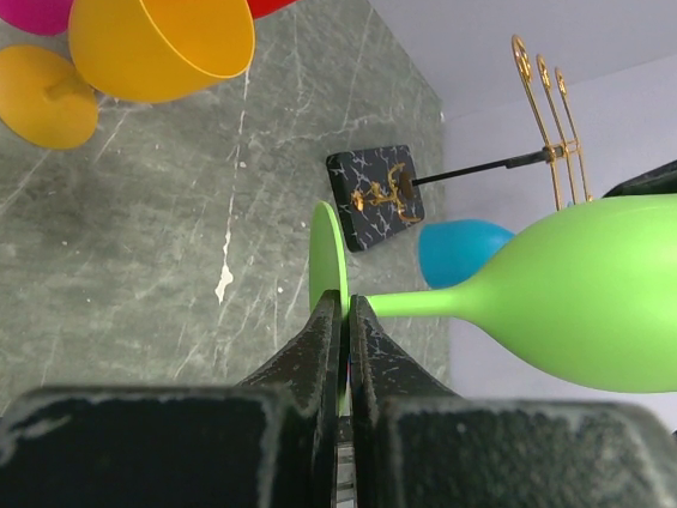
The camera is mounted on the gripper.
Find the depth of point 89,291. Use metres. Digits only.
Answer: 0.35
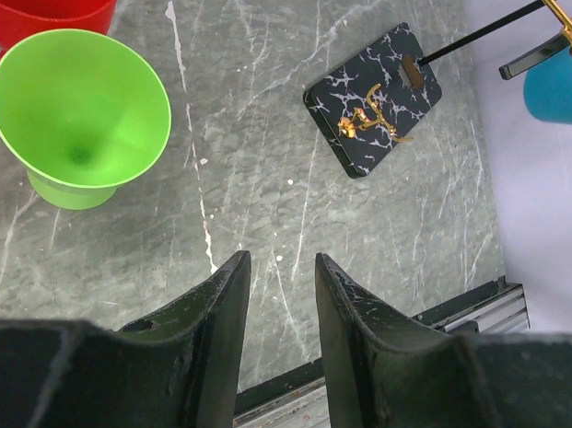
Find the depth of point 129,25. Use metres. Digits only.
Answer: 0.36
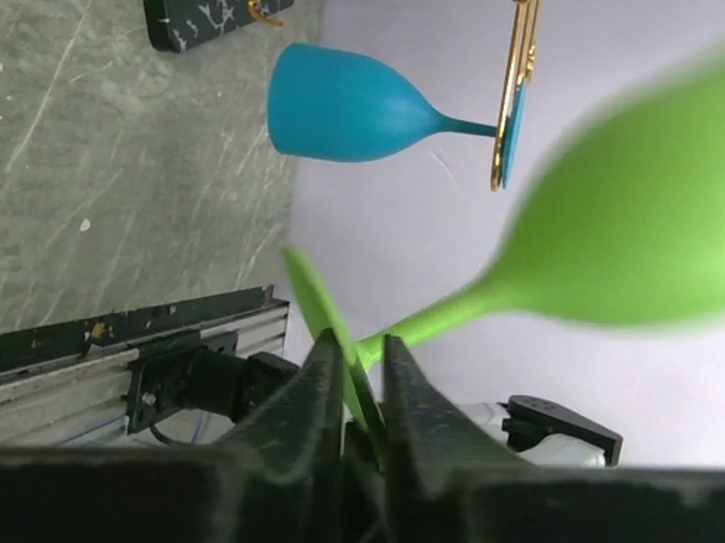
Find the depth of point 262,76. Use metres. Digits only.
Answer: 0.66
